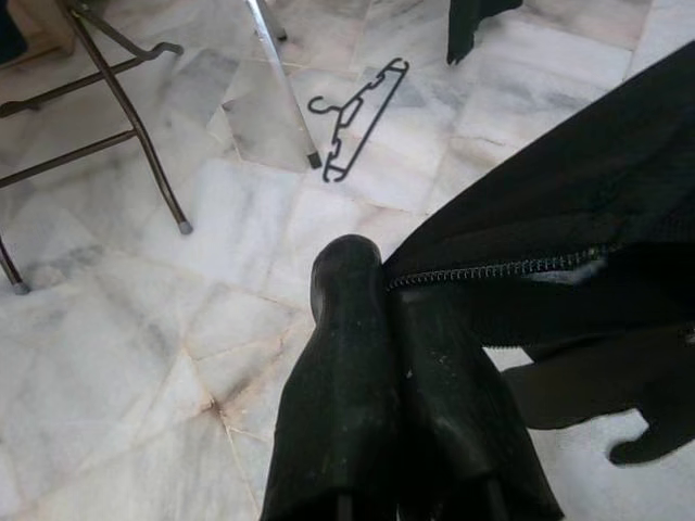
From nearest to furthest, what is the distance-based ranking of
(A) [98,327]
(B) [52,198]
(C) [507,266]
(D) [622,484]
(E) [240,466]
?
(C) [507,266] → (D) [622,484] → (E) [240,466] → (A) [98,327] → (B) [52,198]

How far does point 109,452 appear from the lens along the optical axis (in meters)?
0.78

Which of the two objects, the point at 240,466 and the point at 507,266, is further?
the point at 240,466

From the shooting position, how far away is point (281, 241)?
2.824 ft

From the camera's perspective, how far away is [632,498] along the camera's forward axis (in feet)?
1.92

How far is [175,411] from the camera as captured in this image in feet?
2.57

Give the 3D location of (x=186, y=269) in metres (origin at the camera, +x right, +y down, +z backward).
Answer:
(-0.331, 0.015, -0.883)

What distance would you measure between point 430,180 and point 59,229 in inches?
33.53

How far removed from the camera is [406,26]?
3.373ft

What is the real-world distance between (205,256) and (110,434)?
14.61 inches

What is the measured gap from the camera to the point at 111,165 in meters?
1.04

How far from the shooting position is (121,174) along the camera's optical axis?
3.366 feet

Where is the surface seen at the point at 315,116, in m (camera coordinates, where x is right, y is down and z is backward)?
(-0.074, -0.323, -0.963)

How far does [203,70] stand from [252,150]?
32.8cm

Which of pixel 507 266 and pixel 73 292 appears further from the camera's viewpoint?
pixel 73 292

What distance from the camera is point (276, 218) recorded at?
87.9 centimetres

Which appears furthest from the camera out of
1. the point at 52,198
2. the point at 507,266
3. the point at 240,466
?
the point at 52,198

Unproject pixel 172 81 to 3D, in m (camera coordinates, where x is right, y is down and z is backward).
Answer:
(-0.455, -0.465, -1.113)

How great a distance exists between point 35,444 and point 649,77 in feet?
3.43

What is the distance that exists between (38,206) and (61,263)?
7.76 inches

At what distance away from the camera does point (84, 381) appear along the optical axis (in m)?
0.84

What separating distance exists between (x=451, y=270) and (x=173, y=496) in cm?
81.9

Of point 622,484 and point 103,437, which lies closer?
point 622,484
